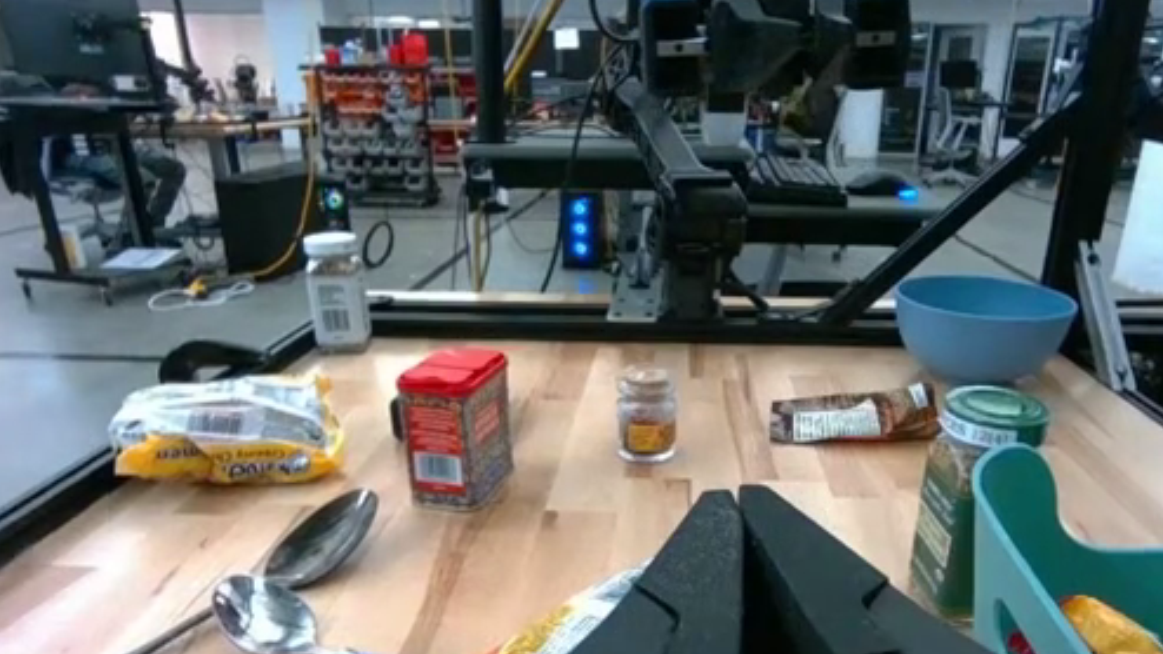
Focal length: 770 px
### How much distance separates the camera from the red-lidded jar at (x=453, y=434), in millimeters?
440 mm

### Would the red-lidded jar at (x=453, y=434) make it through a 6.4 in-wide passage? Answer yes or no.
yes

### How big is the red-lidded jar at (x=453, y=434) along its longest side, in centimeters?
9.4 cm

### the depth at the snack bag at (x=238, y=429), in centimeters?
47.4 cm

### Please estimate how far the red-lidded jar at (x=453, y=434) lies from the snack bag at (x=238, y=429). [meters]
0.148 m

